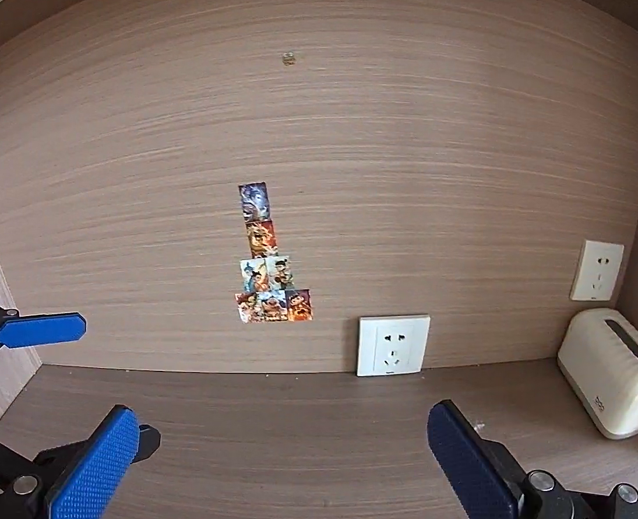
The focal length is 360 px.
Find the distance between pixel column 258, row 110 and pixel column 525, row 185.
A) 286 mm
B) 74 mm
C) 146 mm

A)

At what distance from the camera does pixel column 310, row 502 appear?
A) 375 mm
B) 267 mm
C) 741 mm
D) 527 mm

B)

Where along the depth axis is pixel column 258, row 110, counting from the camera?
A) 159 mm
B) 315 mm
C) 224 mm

B)

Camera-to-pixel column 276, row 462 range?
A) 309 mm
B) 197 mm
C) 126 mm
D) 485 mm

A)

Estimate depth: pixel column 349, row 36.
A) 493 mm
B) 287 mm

B)

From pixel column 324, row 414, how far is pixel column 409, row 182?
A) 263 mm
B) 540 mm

A)

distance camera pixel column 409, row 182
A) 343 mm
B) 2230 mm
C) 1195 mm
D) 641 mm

A)

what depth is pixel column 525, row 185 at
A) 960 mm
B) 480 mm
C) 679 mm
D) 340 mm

D)

